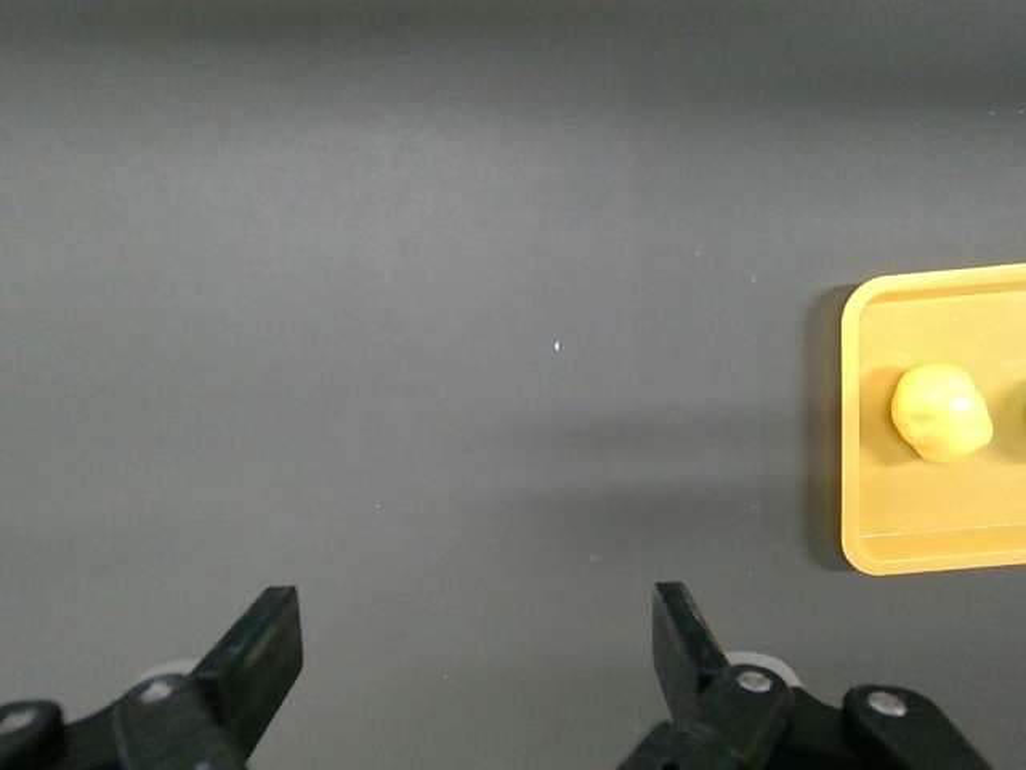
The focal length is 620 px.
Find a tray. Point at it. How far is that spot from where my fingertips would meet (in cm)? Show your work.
Where the fingertips would meet: at (479, 626), depth ≈ 16.4 cm
Tray: at (930, 541), depth ≈ 56.4 cm
Ahead = object depth - fingertip depth = 56.4 - 16.4 = 40.0 cm
Right of the fingertips ≈ 38.8 cm
Down from the fingertips ≈ 7.5 cm
Total distance = √(ahead² + right² + down²) = √(40.0² + 38.8² + 7.5²) = 56.2 cm
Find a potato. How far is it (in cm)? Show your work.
Position in the image: (940, 414)
Edges: (916, 366), (963, 459)
Span in the image = √((963 - 916)² + (459 - 366)²) = 104 px
Real span ≈ 8.7 cm
Depth = focal length · real span / span in the image = 620 · 8.7 / 104 = 51.9 cm
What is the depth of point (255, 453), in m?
0.563
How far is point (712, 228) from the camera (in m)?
0.529
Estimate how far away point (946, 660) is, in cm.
59.4
